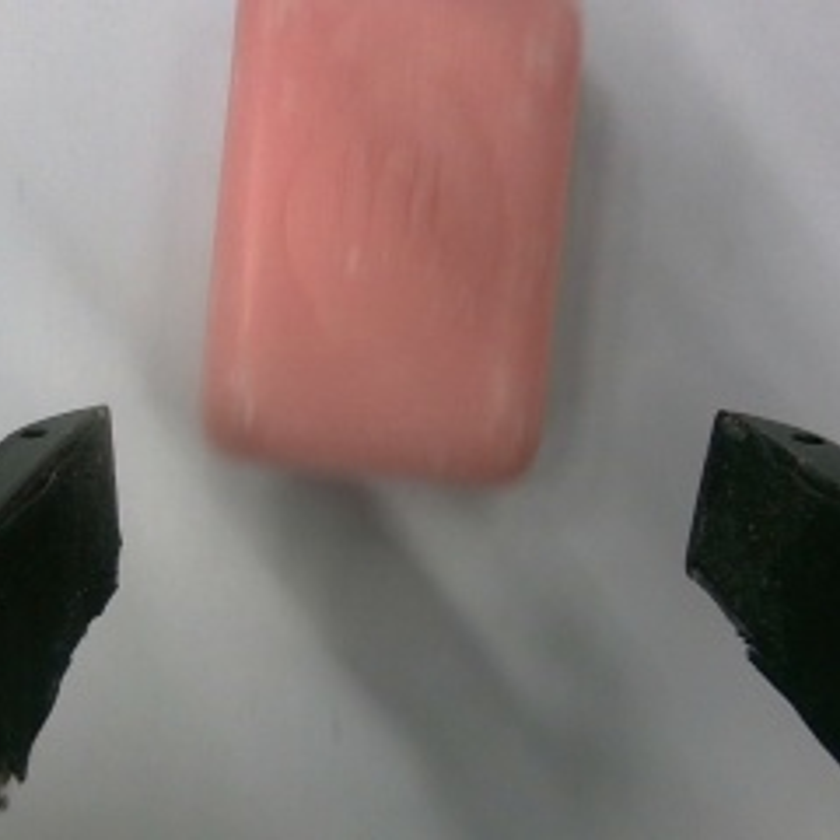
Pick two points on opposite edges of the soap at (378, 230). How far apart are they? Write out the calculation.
Real span ≈ 5.0 cm
Endpoints: (220, 216), (558, 248)
Apparent span = sqrt((558 - 220)^2 + (248 - 216)^2) = 340 px
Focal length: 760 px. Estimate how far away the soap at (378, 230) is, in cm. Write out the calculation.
Distance from the camera = focal length * real span / apparent span = 760 * 5.0 / 340 = 11.2 cm
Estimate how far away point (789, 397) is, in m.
0.143
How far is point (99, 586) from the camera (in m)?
0.090
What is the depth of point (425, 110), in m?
0.109
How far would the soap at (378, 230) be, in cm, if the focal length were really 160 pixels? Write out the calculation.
Distance from the camera = focal length * real span / apparent span = 160 * 5.0 / 340 = 2.4 cm
